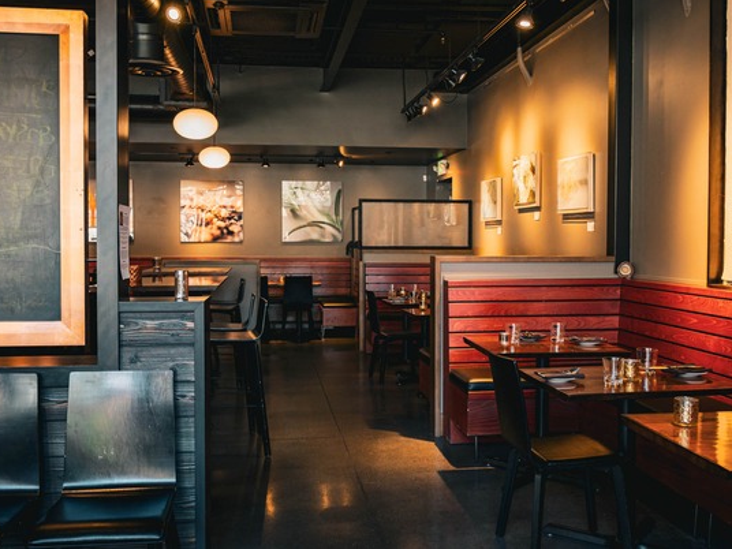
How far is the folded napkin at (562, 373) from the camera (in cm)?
349.7
